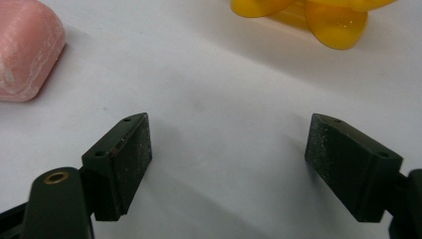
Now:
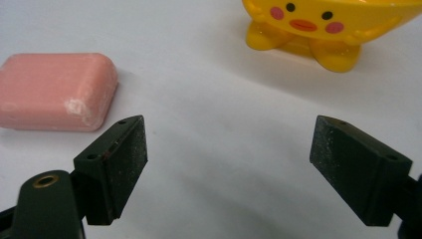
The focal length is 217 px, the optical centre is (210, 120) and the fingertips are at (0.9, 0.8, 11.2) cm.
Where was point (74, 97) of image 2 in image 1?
out of view
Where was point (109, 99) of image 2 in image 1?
[51, 62]
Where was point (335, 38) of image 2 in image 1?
[341, 3]
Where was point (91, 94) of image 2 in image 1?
[14, 50]
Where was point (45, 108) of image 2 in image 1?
out of view
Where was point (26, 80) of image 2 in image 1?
out of view
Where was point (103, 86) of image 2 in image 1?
[36, 43]
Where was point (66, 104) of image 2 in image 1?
out of view
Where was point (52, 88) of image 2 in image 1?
out of view
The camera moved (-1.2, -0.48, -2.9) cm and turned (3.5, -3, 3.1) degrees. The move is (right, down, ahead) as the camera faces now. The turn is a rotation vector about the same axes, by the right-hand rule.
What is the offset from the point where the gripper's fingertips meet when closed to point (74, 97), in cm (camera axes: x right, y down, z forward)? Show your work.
Match in image 1: out of view, so can't triangulate
Depth by eye ≈ 13.1 cm
Right of the camera = (x - centre x) · depth / focal length = (74 - 210) · 13.1 / 217 = -8.2 cm
Down from the camera = (y - centre y) · depth / focal length = (97 - 120) · 13.1 / 217 = -1.4 cm
Offset = (right, down, depth) - fingertips = (-8.2, -1.4, 13.1) - (0.9, 0.8, 11.2) = (-9.1, -2.2, 1.9) cm
Between the fingers? no
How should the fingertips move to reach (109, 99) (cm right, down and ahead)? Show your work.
Match in image 1: (51, 62)
Lens distortion: small
Without the rotation = (51, 62) rotated by (-3.5, 3, -3.1) degrees = (67, 86)
Parallax in x = 67 - 109 = -42 px
Pixels from centre = 67 - 210 = -143 px
Depth = (focal length · move right - pixels from centre · move ahead) / parallax = (217 · (-1.2) - (-143) · (-2.9)) / (-42) = (-260.4 - 414.7) / (-42) = -675.1 / (-42) = 16.1 cm
Right of the camera = (x - centre x) · depth / focal length = (109 - 210) · 16.1 / 217 = -7.5 cm
Down from the camera = (y - centre y) · depth / focal length = (99 - 120) · 16.1 / 217 = -1.6 cm
Offset = (right, down, depth) - fingertips = (-7.5, -1.6, 16.1) - (0.9, 0.8, 11.2) = (-8.4, -2.4, 4.9) cm
Between the fingers? no
